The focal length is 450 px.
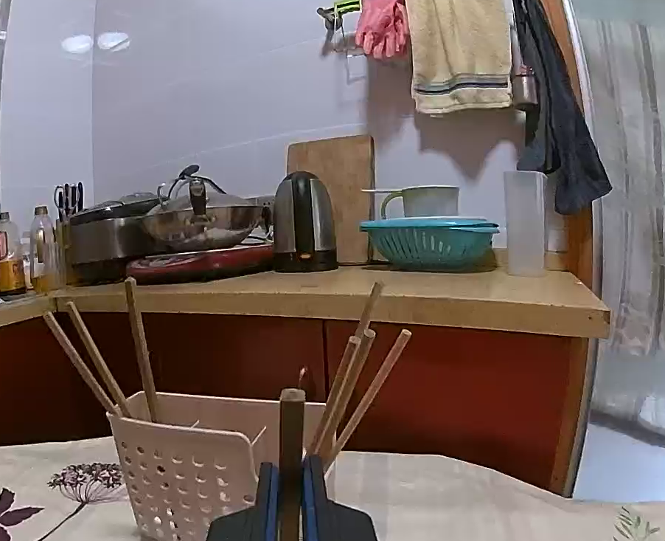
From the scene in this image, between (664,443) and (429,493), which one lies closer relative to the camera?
(429,493)

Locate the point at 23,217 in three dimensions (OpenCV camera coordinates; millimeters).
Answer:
(-1034, -235, 1281)

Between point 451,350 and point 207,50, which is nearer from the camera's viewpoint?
point 451,350

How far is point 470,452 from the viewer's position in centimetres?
60.0

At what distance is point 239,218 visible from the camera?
3.475 ft

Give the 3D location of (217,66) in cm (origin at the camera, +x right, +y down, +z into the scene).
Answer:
(-36.3, -70.4, 138.9)

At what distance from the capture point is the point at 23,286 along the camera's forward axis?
1.198 meters

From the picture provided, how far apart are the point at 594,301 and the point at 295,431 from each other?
576 millimetres

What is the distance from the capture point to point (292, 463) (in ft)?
0.348

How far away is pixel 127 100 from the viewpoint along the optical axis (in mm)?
1575

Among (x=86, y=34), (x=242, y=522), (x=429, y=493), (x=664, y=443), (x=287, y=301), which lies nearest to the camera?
(x=242, y=522)

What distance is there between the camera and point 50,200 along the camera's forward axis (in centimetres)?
150.3

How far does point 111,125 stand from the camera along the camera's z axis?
1.622 meters

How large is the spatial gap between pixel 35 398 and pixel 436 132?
120.3cm

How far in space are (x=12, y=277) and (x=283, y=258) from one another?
0.888 metres

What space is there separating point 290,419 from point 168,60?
1698 mm

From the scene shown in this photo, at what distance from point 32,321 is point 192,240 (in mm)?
437

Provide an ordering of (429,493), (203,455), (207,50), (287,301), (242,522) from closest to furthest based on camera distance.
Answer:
(242,522)
(203,455)
(429,493)
(287,301)
(207,50)

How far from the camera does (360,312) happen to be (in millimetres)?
634

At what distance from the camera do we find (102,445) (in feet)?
1.932

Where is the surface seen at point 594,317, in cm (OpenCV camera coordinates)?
(32.9, 4.3, 49.8)

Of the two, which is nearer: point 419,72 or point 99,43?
point 419,72

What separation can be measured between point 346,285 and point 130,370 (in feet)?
1.632
